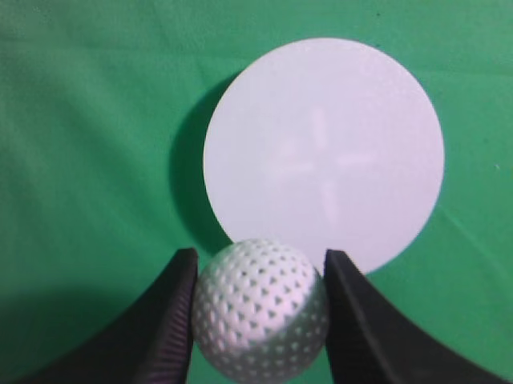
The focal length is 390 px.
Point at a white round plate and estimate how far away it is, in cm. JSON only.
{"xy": [323, 155], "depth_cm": 19.8}
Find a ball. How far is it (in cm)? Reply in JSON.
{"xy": [260, 318], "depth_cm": 9.4}
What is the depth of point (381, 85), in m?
0.194
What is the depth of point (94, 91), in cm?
21.7
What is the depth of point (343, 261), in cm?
10.9
